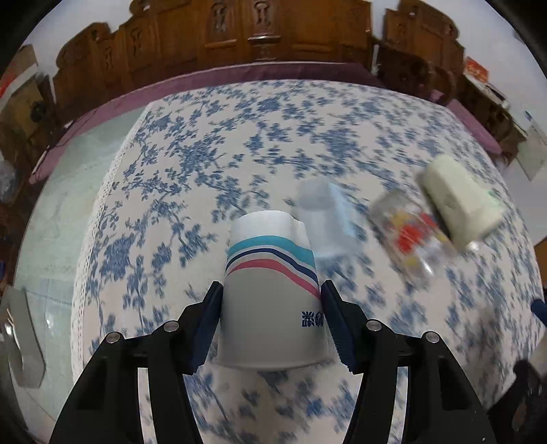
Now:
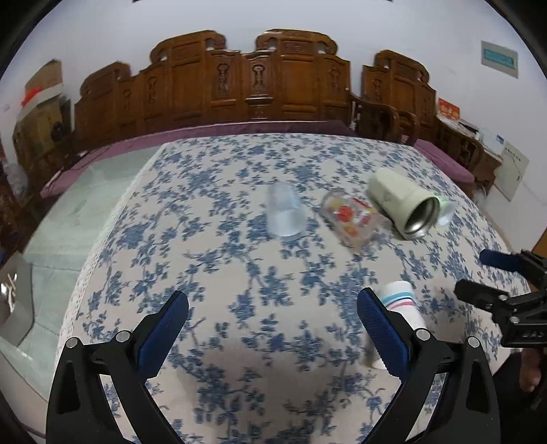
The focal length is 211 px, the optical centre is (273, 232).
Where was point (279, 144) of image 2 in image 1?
[298, 96]
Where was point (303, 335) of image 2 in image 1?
[341, 395]
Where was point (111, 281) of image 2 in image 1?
[106, 328]
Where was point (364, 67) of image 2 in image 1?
[387, 11]
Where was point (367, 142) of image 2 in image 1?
[402, 98]
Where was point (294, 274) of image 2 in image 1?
hidden
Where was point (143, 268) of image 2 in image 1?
[138, 314]
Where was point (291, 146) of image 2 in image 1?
[314, 99]
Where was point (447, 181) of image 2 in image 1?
[487, 161]
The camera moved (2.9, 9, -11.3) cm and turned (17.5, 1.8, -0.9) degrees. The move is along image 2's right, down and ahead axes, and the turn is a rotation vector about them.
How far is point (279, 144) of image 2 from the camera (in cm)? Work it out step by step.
In image 1: (298, 96)
Lens distortion: too large to triangulate
Depth by eye ≈ 58.5 cm
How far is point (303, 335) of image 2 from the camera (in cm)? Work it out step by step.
In image 1: (341, 395)
Lens distortion: too large to triangulate
Depth by eye ≈ 21.3 cm
